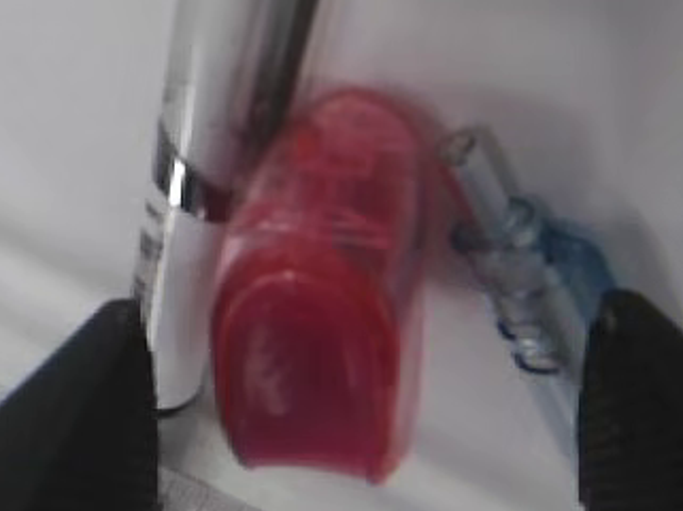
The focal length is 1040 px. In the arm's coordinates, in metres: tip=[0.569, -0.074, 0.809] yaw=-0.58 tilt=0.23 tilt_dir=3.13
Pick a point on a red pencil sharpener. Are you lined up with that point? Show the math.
Red pencil sharpener: pixel (318, 286)
Spot straight below the gripper: (360, 325)
Error right in the image ~ -0.002 m
Error up in the image ~ 0.019 m
Image right, in the arm's axes = (cos(yaw), sin(yaw)) = (cos(-0.58), sin(-0.58)) = (0.836, -0.548)
Image up, in the arm's axes = (-sin(yaw), cos(yaw)) = (0.548, 0.836)
Move = error right * image right + error up * image up = -0.002 * (0.836, -0.548) + 0.019 * (0.548, 0.836) = (0.009, 0.017) m
Target = tip + move = (0.569, -0.074) + (0.009, 0.017) = (0.578, -0.057) m
Length of the move = sqrt(0.009**2 + 0.017**2) = 0.019 m
Lined up (within 0.02 m)? 0.019 < 0.02, so yes
